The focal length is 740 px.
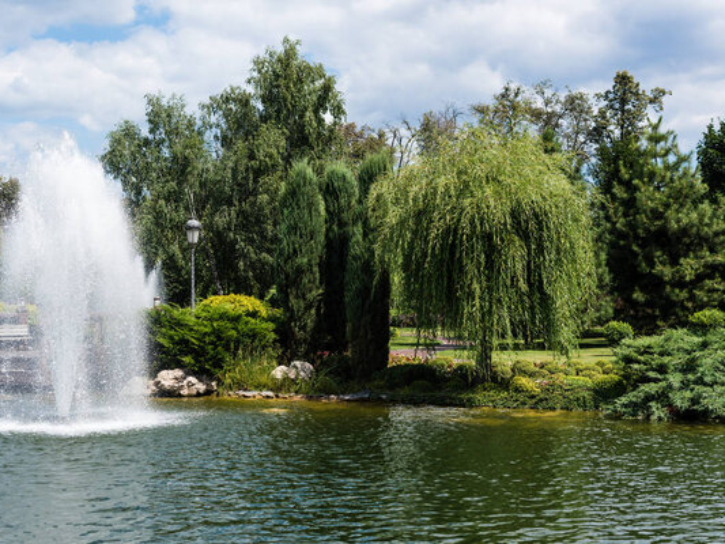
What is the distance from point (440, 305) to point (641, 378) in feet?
15.5

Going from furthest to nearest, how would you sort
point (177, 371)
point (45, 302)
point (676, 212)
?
point (676, 212) > point (177, 371) > point (45, 302)

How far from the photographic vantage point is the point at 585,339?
3442 centimetres

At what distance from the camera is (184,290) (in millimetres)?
36848

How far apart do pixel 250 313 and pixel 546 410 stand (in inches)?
344

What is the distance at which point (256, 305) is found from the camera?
21.4 m

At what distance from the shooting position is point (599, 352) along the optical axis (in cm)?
2645

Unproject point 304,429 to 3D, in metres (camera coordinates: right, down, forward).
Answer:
(-1.10, 2.96, 13.86)

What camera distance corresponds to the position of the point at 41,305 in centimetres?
1665

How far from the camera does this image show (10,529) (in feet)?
24.8

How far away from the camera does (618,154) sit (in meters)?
34.9

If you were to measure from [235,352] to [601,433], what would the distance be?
33.0ft

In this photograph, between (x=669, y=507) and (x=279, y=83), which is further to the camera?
(x=279, y=83)

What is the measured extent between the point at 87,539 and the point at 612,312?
27697 mm

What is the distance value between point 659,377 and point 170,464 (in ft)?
33.9

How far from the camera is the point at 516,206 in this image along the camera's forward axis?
1672 centimetres

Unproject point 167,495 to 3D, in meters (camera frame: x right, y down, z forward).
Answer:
(-2.36, 2.71, 8.88)

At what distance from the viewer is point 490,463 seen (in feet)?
35.6

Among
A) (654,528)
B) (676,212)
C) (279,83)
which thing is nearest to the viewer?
(654,528)

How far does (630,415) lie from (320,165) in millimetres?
21530

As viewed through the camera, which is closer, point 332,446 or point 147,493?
point 147,493

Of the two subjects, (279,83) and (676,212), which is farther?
(279,83)

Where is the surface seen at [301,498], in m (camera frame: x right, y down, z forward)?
(-0.73, 2.71, 8.81)
